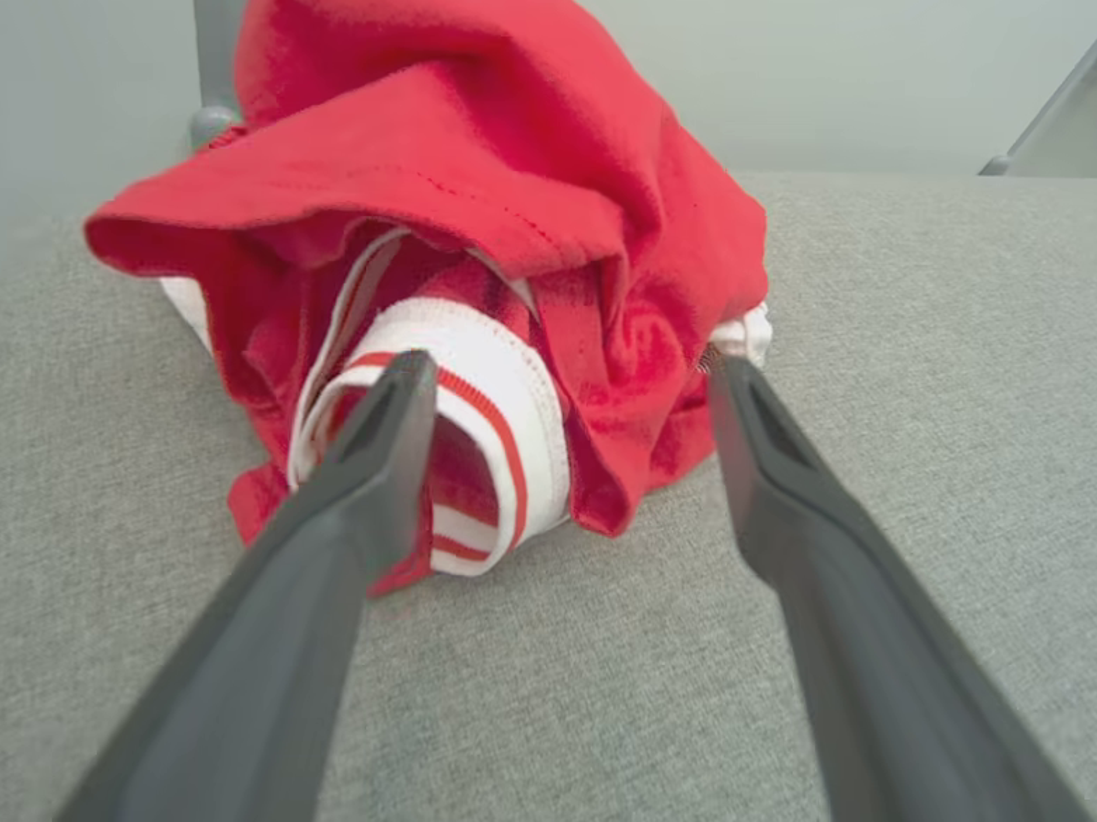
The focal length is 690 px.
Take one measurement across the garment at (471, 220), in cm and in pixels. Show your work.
Physical size ≈ 13.7 cm
Edges: (249, 417), (637, 74)
Size in the image = √((637 - 249)² + (417 - 74)²) = 518 px
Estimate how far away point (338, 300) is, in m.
0.155
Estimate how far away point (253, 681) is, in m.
0.062
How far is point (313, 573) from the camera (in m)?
0.072
